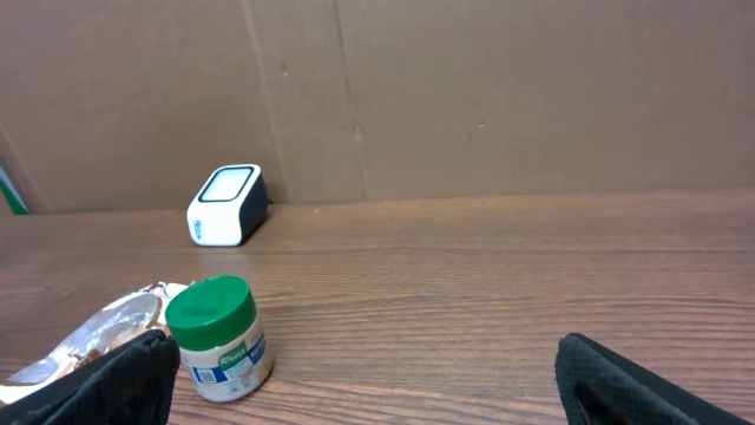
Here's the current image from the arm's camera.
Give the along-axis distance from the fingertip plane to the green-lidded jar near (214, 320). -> about 15.1 cm
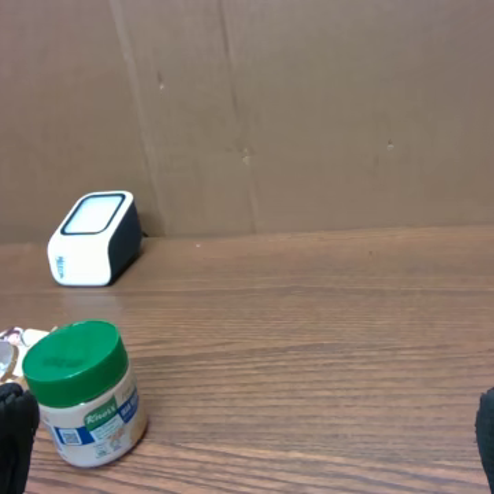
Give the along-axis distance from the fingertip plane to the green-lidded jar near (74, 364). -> about 15.9 cm
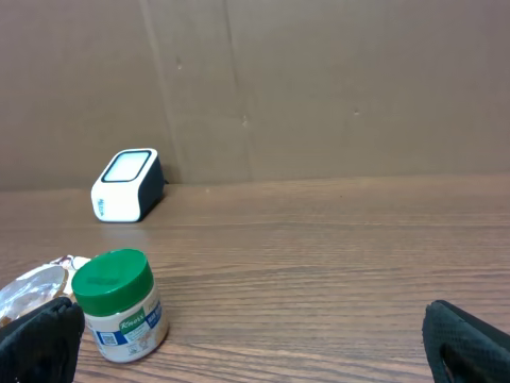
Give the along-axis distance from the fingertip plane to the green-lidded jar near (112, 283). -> about 15.8 cm
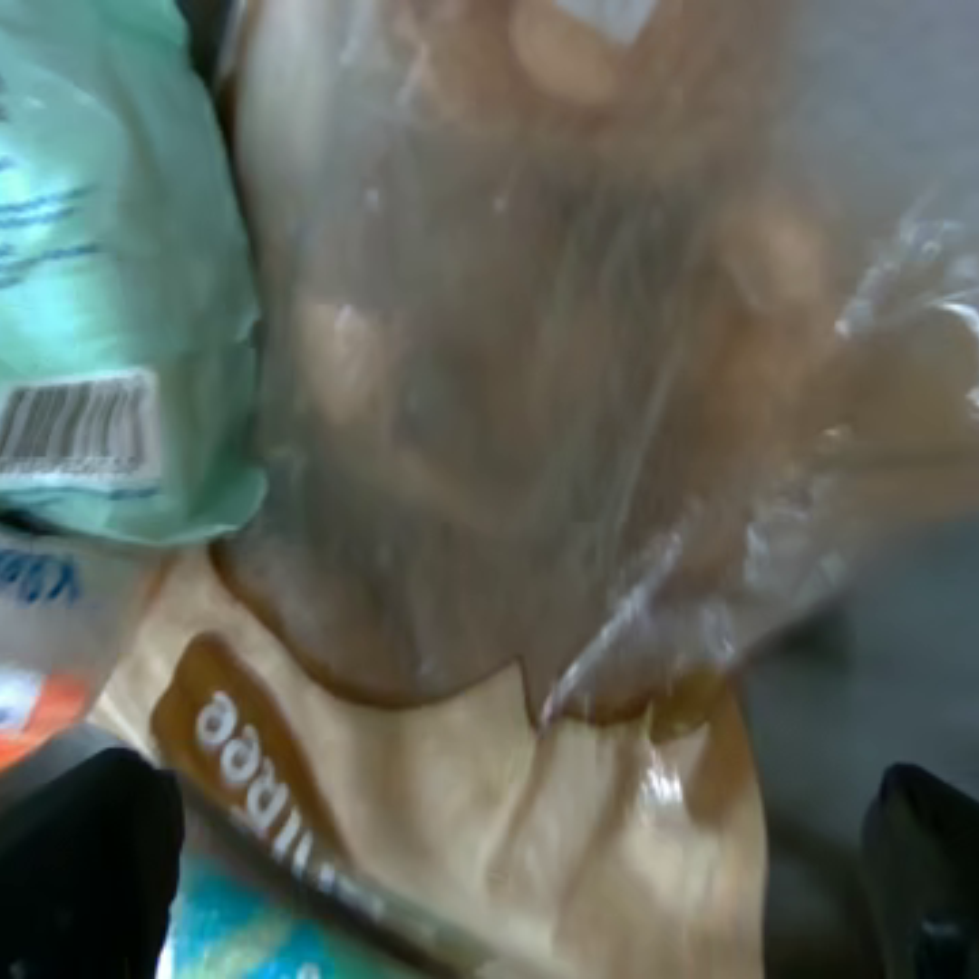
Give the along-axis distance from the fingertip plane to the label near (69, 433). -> about 4.5 cm
